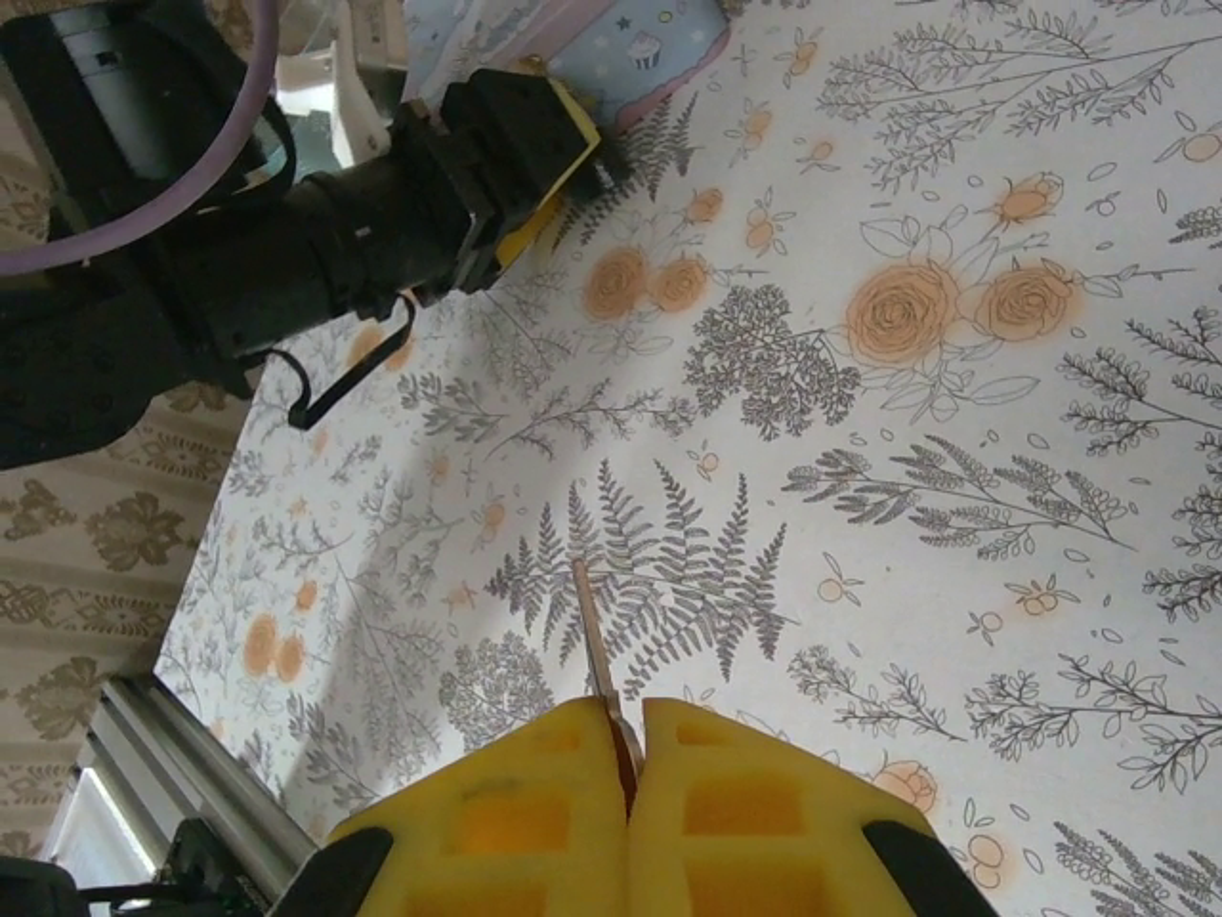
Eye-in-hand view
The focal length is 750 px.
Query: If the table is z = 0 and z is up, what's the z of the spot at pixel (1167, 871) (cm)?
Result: 0.0 cm
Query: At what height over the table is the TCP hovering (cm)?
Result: 17.1 cm
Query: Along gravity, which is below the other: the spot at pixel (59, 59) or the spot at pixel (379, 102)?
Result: the spot at pixel (379, 102)
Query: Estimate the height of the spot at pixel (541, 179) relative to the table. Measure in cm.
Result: 6.7 cm
